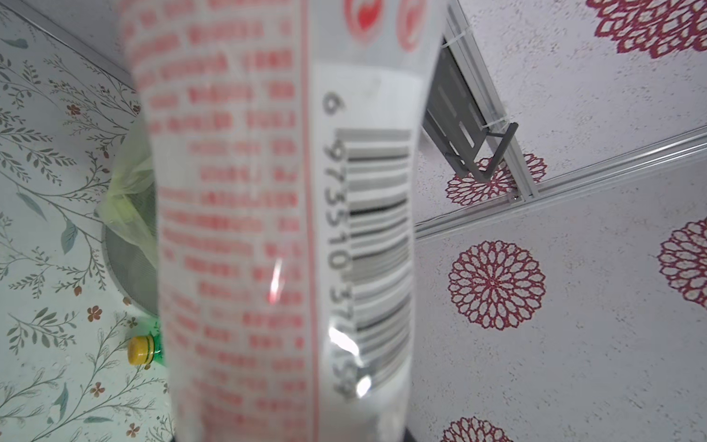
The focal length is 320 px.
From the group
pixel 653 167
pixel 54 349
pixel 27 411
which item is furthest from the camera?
pixel 653 167

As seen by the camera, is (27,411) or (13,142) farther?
(13,142)

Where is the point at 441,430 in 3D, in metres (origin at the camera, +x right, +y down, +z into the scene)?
(0.199, 0.462, 0.783)

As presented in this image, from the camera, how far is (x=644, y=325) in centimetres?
67.9

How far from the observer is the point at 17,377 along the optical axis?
254 millimetres

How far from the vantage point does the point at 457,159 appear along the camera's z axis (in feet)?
1.901

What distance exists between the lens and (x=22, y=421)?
24.9 cm

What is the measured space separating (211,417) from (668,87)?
0.813 meters

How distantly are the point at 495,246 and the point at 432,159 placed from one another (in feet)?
0.946

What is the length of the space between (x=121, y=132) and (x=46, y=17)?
181 millimetres

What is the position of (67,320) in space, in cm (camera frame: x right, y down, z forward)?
(-31.5, 10.4, 29.8)

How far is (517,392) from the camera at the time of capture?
738 millimetres

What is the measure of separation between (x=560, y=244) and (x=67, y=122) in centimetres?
94.4

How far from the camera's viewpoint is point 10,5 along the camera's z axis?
338 millimetres

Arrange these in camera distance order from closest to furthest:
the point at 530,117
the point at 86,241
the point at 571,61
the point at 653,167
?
the point at 86,241, the point at 571,61, the point at 530,117, the point at 653,167

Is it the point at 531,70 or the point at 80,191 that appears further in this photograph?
the point at 531,70

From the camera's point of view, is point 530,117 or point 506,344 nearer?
point 530,117

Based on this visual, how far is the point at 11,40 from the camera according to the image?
1.060 feet

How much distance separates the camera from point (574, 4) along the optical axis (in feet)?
1.570

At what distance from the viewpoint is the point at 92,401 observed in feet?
0.979

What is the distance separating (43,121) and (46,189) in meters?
0.085

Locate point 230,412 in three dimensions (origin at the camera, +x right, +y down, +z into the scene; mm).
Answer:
(-20, 29, 47)

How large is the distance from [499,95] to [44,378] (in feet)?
2.411
